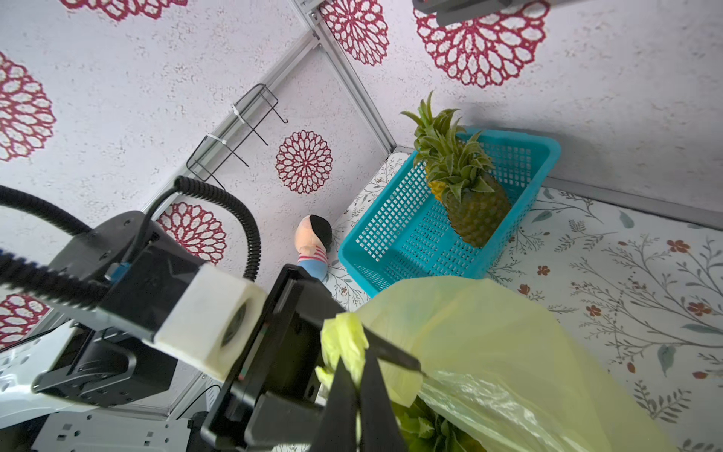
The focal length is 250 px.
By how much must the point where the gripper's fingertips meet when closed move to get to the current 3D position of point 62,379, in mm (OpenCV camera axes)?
(-213, 56, 86)

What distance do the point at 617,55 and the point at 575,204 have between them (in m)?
0.21

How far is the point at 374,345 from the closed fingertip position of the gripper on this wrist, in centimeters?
3.9

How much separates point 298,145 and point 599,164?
2.095ft

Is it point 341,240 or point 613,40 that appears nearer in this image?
point 613,40

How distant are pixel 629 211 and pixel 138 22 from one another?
2.894 feet

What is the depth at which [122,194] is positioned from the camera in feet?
1.77

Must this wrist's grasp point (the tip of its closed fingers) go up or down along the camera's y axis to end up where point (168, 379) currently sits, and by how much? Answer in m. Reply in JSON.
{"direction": "down", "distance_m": 0.061}

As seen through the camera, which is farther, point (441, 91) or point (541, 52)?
point (441, 91)

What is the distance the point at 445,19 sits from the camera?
11.14 inches

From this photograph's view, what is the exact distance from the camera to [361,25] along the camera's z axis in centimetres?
53.8

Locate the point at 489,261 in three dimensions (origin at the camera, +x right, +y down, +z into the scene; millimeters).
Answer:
(187, 53, 361)

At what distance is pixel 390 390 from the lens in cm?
14.6

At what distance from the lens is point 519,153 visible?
1.431 feet

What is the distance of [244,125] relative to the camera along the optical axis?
59.6cm

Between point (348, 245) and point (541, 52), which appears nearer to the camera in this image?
point (541, 52)

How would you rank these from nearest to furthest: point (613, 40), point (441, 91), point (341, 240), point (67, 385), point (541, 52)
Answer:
point (67, 385) < point (613, 40) < point (541, 52) < point (441, 91) < point (341, 240)

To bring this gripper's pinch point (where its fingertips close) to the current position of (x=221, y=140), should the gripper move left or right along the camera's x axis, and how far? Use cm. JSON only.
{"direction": "left", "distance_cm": 31.2}

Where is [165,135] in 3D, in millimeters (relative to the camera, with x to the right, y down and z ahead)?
(-417, -174, 545)

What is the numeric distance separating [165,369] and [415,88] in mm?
608

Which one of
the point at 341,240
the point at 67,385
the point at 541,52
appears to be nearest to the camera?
the point at 67,385

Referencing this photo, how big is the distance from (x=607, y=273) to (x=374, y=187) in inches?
21.03

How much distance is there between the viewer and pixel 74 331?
0.20 m

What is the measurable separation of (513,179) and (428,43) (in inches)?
11.11

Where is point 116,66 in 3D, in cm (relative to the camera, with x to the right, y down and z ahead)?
(-45.6, -27.2, 47.4)

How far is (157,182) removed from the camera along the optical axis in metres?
0.56

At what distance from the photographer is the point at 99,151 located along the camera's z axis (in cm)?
50.0
